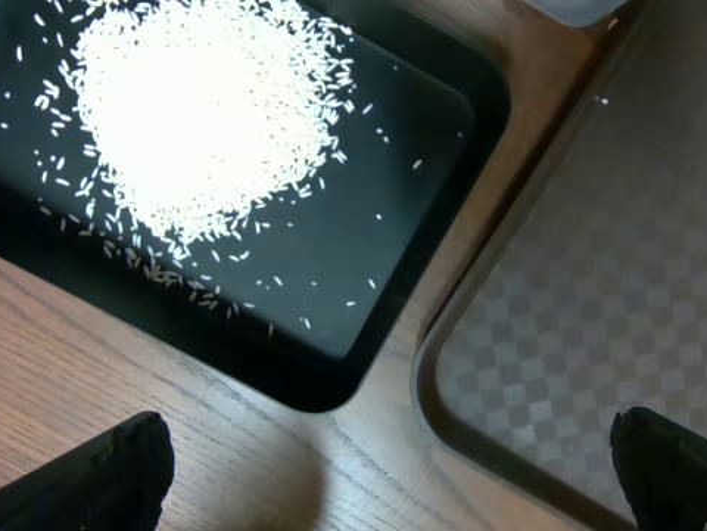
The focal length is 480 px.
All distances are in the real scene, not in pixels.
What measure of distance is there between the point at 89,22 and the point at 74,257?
12.3 centimetres

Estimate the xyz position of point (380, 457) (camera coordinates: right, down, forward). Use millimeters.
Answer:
(16, 112, 277)

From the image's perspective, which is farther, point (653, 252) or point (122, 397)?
point (122, 397)

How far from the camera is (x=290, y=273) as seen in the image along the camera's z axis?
264 millimetres

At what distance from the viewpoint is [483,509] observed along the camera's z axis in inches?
10.84

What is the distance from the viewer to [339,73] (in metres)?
0.248

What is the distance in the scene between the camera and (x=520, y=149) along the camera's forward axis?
0.246m

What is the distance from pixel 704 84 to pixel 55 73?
33.9 centimetres

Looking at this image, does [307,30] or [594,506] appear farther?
[594,506]

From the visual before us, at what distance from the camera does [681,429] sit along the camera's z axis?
0.237 ft

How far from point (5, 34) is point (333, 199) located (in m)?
0.190

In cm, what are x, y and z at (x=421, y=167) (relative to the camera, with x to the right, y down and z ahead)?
(3.6, -5.2, 25.1)

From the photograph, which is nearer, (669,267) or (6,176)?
(669,267)

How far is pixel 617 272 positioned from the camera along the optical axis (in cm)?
24.8

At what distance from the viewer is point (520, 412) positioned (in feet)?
0.864

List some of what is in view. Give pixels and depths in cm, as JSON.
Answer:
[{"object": "brown serving tray", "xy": [606, 295], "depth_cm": 25.0}, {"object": "black tray", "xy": [420, 109], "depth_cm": 24.7}]

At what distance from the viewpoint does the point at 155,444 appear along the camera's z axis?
9.7 centimetres

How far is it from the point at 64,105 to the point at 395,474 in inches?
10.72
